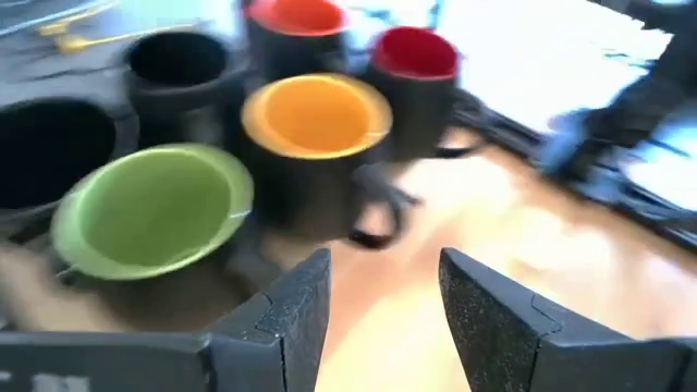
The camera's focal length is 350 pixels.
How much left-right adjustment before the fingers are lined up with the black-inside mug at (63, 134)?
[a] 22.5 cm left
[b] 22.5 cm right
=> a
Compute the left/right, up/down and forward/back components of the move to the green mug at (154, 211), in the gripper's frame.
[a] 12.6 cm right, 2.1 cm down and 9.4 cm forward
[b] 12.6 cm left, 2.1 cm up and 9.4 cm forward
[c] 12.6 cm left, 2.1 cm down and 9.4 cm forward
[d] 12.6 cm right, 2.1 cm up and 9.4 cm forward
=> c
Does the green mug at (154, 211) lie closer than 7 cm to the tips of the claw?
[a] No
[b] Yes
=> a
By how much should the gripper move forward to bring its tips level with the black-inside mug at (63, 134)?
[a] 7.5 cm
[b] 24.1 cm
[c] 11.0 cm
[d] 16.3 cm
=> d
